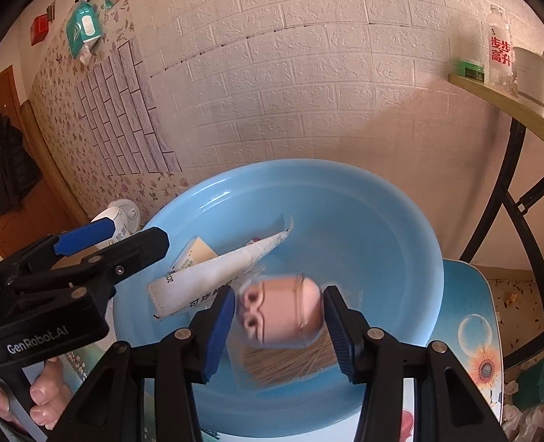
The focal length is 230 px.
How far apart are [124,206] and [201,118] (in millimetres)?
597

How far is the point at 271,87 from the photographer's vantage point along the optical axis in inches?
20.49

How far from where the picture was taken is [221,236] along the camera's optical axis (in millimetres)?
260

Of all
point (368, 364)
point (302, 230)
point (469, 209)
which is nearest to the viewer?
point (368, 364)

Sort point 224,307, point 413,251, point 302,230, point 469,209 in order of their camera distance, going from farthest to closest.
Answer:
point 469,209 > point 302,230 > point 413,251 > point 224,307

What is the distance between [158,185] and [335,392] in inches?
42.30

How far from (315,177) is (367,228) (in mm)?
82

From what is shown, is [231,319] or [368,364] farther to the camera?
[231,319]

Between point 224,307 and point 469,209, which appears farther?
point 469,209

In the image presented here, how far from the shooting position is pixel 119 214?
0.29 meters

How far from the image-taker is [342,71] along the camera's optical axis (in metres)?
0.43

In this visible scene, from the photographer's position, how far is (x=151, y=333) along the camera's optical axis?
0.13 meters

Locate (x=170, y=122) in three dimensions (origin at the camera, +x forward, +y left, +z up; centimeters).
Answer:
(69.5, 36.7, 35.6)

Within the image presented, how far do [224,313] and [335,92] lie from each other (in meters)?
0.56

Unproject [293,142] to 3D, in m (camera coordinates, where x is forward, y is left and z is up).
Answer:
(0.614, -0.060, 0.225)

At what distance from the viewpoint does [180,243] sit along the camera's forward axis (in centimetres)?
22.6

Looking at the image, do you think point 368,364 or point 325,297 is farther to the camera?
point 325,297

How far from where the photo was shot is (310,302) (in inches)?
4.11

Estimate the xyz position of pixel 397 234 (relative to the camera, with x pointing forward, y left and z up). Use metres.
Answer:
(0.165, -0.104, -0.010)

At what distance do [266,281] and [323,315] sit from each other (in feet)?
0.12

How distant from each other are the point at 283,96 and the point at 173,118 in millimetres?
405

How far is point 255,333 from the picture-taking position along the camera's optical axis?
0.10m

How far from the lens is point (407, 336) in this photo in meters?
0.09
